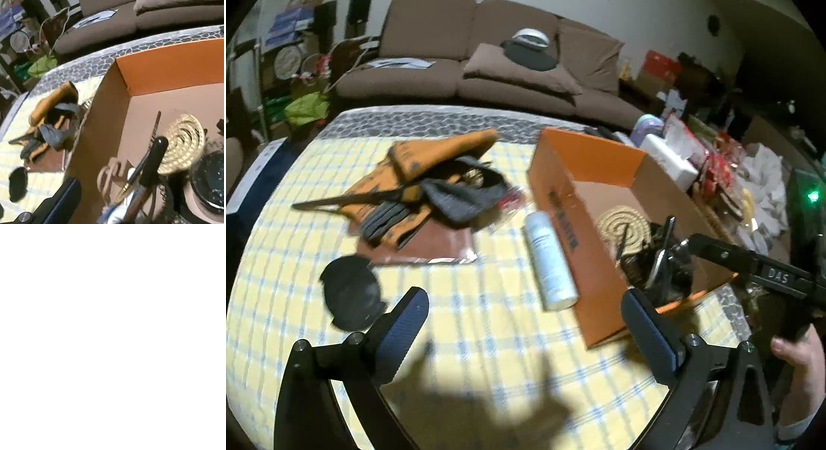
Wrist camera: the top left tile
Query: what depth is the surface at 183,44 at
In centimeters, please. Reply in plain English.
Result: Along the camera's viewing axis, the surface at 183,44 is 27.2 centimeters out.
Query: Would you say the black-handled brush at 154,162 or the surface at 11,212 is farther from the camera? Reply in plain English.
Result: Between the black-handled brush at 154,162 and the surface at 11,212, the greater distance from the camera belongs to the surface at 11,212.
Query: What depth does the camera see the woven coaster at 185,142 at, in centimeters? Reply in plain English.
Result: In camera coordinates, the woven coaster at 185,142 has a depth of 20.3 centimeters.
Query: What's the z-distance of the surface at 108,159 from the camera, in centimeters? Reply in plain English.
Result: The surface at 108,159 lies at roughly 26.0 centimeters from the camera.
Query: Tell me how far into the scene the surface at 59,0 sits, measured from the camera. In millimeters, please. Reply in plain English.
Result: Measured from the camera, the surface at 59,0 is 1552 millimeters away.
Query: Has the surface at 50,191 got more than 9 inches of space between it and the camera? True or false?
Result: True
